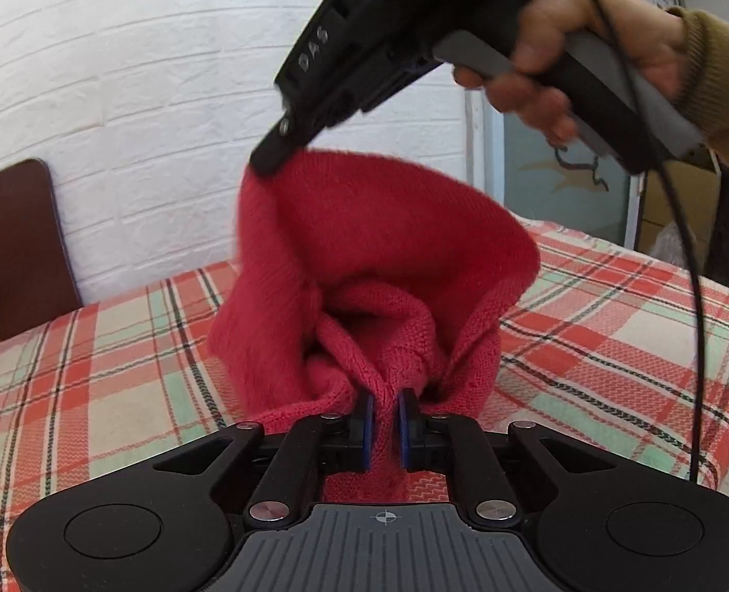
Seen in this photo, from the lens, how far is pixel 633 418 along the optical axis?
0.640 ft

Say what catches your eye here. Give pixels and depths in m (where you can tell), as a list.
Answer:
- door (564, 179): 0.993 m
- plaid bed cover (110, 349): 0.359 m
- red knitted garment (368, 266)

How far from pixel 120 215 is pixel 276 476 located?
1.891 ft

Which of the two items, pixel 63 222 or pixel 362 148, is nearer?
pixel 63 222

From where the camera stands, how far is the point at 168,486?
6.3 cm

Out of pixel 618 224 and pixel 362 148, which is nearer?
pixel 362 148

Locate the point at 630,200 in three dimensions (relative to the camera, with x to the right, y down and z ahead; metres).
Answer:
(1.076, -0.401, 1.270)

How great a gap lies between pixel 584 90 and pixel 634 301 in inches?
11.91

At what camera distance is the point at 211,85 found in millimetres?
504

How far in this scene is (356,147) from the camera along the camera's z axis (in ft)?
2.20

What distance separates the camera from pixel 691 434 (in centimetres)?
16.6

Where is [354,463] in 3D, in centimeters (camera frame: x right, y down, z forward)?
(-0.3, 4.5, 9.8)

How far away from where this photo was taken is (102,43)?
1.254 ft

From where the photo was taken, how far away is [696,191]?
1103 mm

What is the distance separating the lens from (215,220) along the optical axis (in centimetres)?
58.3

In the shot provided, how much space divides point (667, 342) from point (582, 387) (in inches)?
4.74

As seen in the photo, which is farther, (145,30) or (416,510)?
(145,30)

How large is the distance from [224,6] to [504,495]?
0.69 metres
